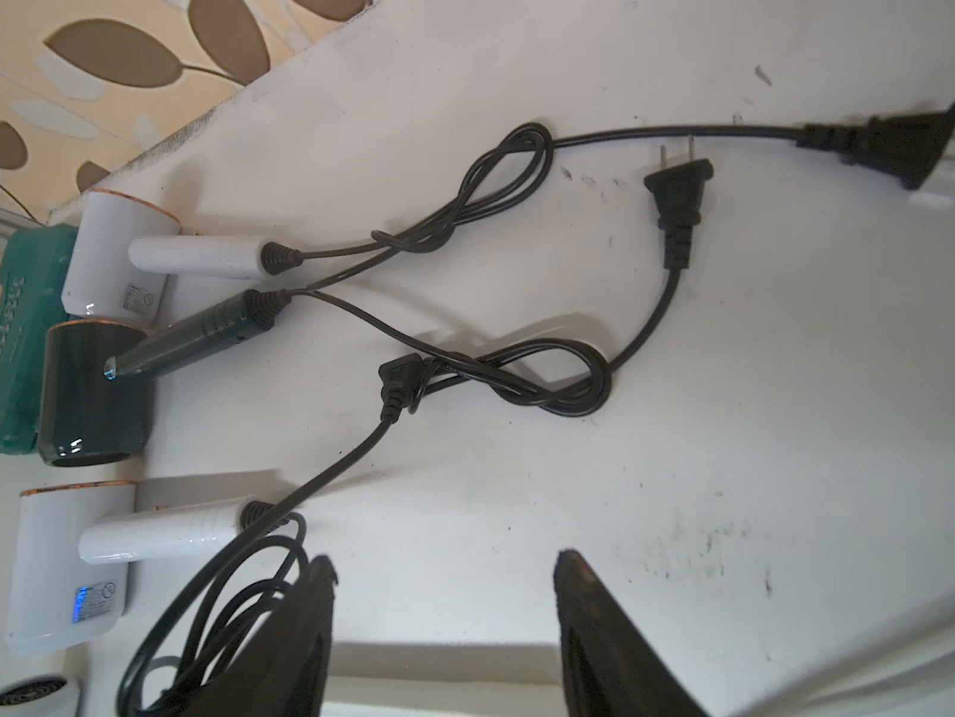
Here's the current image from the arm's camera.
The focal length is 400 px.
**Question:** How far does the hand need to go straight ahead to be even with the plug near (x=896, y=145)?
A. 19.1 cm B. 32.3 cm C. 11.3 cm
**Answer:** C

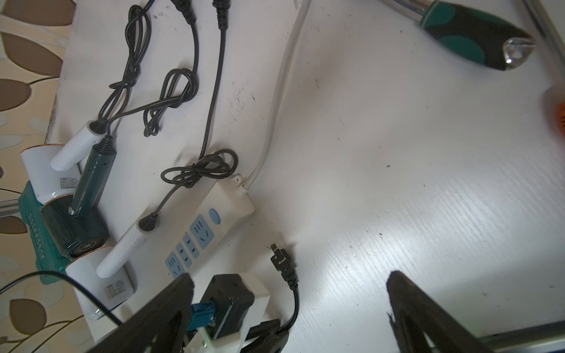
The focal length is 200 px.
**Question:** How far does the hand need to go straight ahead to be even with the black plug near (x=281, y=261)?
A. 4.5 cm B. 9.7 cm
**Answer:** B

